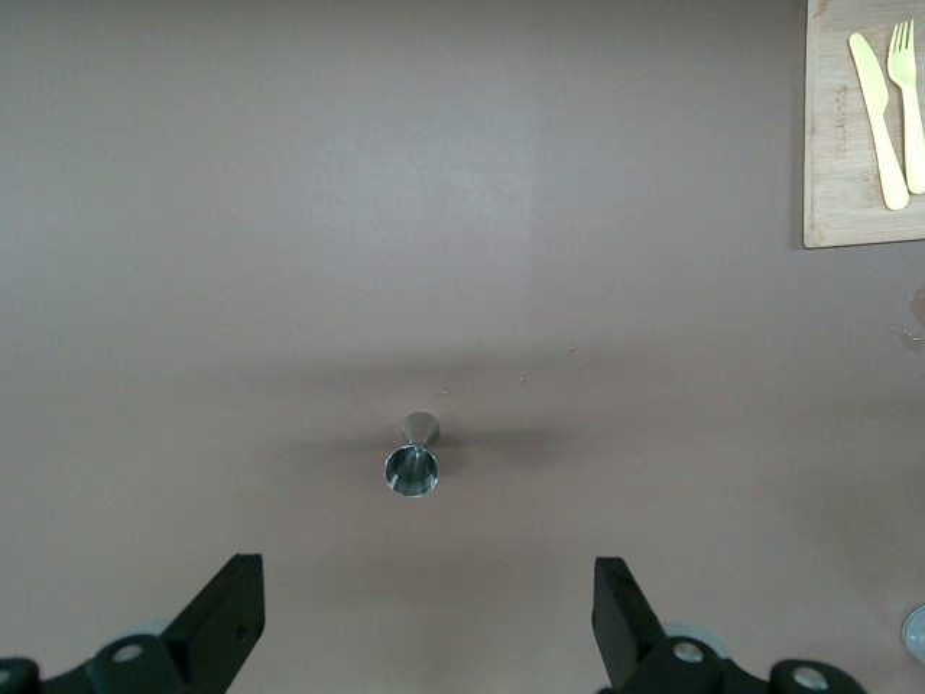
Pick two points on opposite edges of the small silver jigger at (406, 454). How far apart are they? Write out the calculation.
Physical size: about 3.8 cm
Edge pixels: (390, 454), (432, 454)
Apparent size = 432 - 390 = 42 px
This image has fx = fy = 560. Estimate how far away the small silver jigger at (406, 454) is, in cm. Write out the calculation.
Distance from the camera = focal length * physical size / apparent size = 560 * 3.8 / 42 = 50.7 cm
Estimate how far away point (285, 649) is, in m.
0.642
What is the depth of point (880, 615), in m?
0.657
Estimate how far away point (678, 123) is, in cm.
55.1
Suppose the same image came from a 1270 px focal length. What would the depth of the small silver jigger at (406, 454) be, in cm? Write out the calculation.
Distance from the camera = focal length * physical size / apparent size = 1270 * 3.8 / 42 = 114.9 cm
